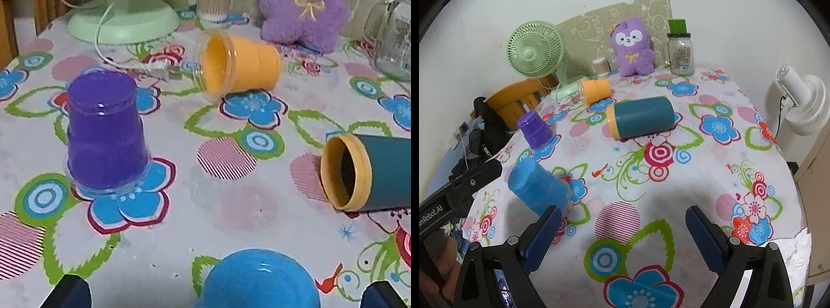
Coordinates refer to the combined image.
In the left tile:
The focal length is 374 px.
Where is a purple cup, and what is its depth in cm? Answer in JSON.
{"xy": [106, 131], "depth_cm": 25.7}
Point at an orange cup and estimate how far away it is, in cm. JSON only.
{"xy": [238, 64], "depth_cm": 36.6}
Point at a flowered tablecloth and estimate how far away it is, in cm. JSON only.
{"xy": [256, 204], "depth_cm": 30.4}
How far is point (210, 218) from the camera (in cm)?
28.7
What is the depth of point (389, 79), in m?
0.518
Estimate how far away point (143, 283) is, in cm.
24.0
